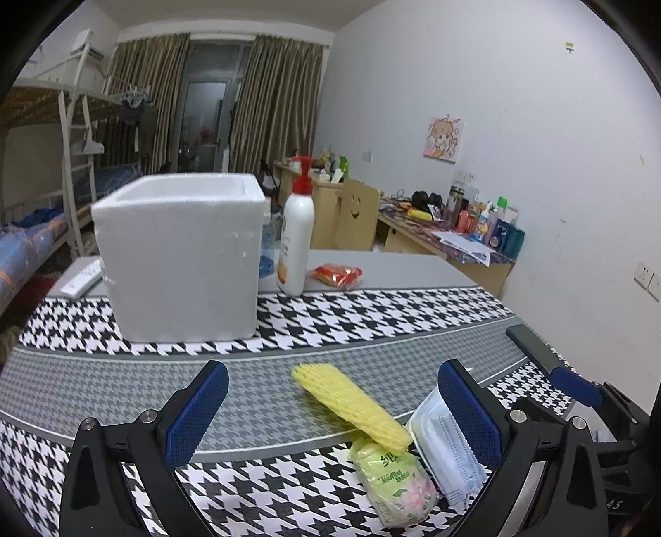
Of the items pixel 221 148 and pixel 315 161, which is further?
pixel 221 148

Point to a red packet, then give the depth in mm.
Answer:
(339, 275), 426 mm

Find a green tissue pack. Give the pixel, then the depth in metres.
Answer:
(393, 483), 0.142 metres

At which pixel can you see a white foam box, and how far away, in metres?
(182, 256), 0.203 metres

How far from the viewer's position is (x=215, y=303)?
0.243 meters

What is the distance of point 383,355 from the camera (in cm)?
30.5

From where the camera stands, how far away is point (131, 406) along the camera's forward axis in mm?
163

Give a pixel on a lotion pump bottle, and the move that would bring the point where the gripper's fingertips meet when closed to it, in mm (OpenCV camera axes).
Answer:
(296, 231), offset (-49, -109, 204)

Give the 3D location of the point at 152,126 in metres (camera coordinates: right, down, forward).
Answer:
(-2.382, -2.128, 2.213)

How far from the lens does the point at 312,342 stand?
30.4 cm

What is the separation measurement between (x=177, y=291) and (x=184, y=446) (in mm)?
194

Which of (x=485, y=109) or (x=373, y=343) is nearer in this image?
(x=373, y=343)

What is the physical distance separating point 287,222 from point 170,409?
11.78 inches

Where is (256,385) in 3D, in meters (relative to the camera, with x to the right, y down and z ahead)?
(-0.075, 0.097, 0.232)

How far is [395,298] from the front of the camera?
437mm

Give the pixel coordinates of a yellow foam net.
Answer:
(351,405)

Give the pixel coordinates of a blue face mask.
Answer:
(446,446)

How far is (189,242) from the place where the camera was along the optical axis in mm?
199

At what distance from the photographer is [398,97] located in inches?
64.38

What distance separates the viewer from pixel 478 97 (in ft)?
3.284

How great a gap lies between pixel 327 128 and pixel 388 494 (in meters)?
3.575

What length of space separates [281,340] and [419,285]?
0.324 m

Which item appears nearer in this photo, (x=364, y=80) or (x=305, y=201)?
(x=305, y=201)
